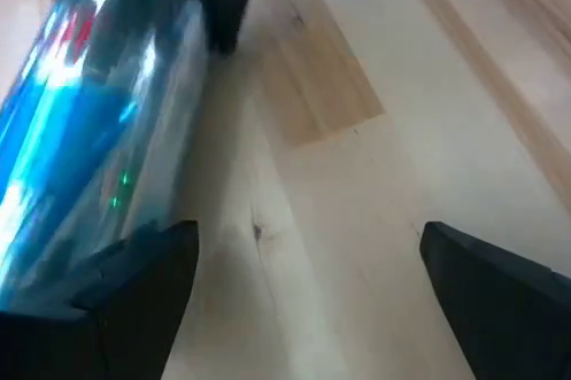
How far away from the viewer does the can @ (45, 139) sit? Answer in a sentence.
The distance between the lens and the can @ (45, 139) is 8.5 cm.

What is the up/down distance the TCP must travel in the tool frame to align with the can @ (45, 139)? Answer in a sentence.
From the hand camera's perspective, the can @ (45, 139) is offset from the gripper centerline by 3.4 cm up.

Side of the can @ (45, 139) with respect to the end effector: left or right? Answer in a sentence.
Horizontally, the can @ (45, 139) is offset from the gripper to the left.

